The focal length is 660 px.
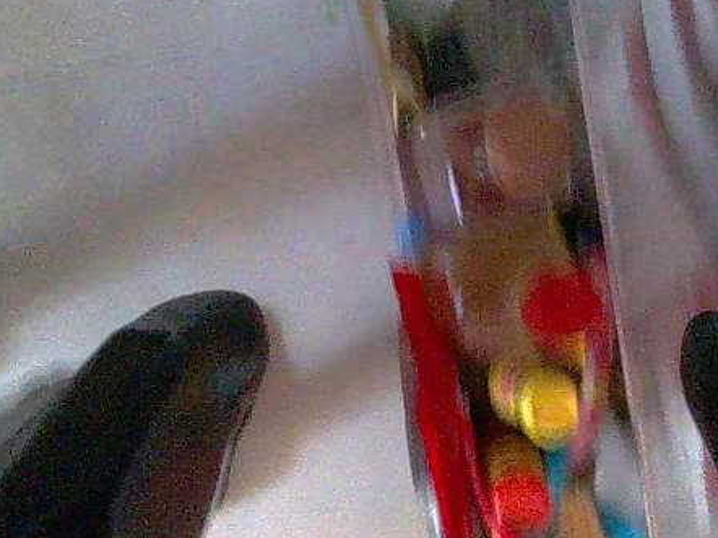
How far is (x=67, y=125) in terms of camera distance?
60.5 centimetres

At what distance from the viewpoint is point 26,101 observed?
0.602 metres

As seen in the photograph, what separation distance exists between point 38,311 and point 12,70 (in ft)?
0.697

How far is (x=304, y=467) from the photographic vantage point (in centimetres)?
63.0

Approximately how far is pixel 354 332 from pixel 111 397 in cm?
55.7

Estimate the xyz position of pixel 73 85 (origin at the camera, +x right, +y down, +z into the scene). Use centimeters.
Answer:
(-25.2, -16.3, 60.4)

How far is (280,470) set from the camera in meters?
0.629

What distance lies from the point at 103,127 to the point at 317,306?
0.820 ft

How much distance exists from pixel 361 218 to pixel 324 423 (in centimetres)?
19.7

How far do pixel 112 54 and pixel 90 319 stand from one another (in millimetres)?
238

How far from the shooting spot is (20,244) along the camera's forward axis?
606mm

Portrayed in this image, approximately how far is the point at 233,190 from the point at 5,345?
243mm

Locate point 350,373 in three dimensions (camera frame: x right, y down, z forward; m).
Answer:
(-0.008, 0.098, 0.624)

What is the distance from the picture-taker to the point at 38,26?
0.598m

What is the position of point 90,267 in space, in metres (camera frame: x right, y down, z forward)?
(-0.241, -0.001, 0.611)

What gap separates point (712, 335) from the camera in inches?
3.55

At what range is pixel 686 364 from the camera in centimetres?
9.9

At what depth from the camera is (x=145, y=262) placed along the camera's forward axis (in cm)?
61.4
